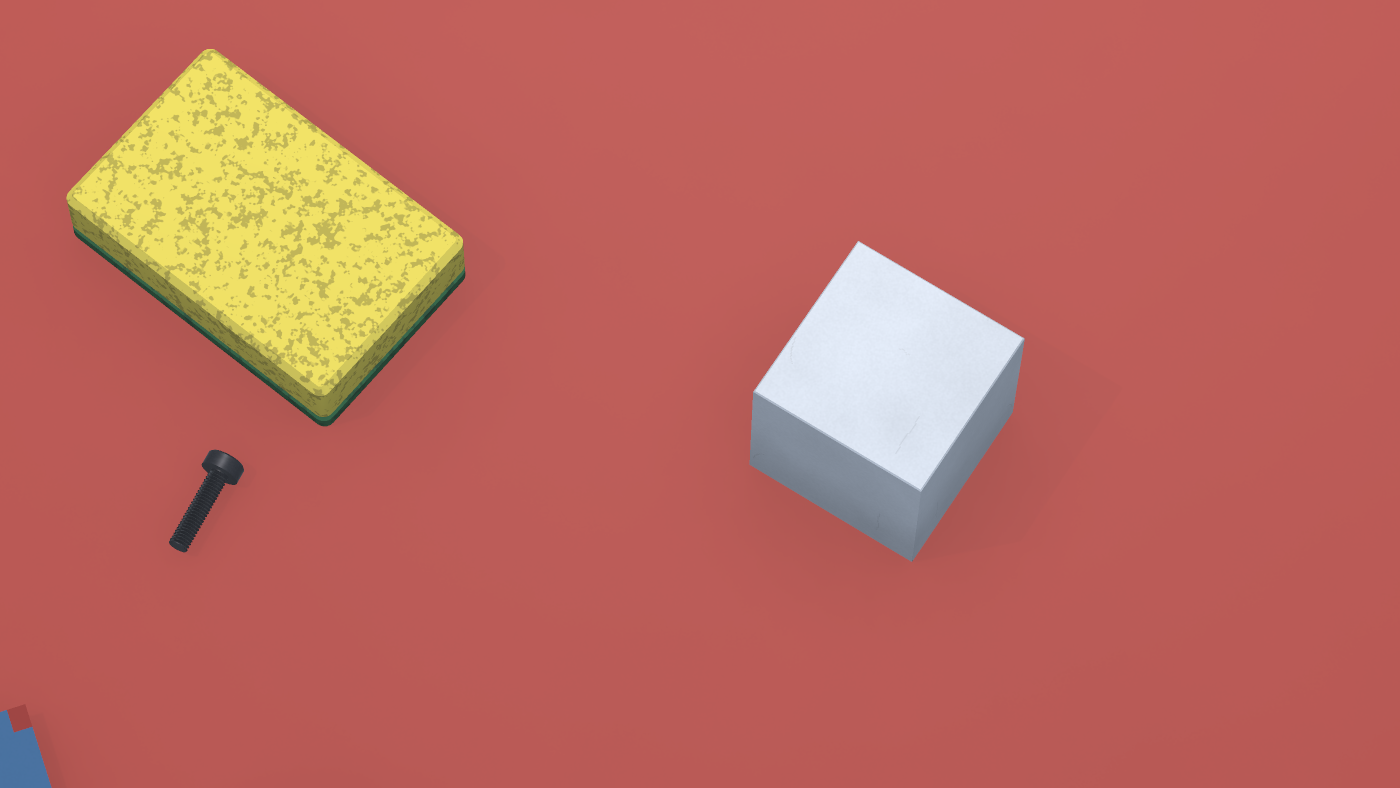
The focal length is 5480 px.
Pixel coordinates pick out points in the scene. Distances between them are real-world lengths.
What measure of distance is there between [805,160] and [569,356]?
3.63 inches

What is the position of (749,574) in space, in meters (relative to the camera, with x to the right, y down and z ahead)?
(0.014, 0.051, 1.544)

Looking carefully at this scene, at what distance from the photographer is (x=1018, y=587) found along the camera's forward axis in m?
1.544

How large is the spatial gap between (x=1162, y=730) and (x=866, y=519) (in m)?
0.101

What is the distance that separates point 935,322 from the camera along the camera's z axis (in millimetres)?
1515

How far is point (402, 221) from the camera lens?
1.557m

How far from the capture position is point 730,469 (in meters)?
1.556

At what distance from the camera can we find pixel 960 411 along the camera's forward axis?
1.505 meters

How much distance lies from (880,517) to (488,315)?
132mm

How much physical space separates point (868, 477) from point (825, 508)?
0.139ft

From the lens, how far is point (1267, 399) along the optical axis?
1.566 metres

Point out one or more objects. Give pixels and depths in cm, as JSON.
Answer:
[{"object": "sponge", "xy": [267, 236], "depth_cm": 155.5}, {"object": "block", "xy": [884, 400], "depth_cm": 150.6}]

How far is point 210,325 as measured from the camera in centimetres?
155.7

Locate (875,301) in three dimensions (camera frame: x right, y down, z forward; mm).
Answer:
(49, -26, 1518)

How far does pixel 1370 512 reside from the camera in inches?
61.16
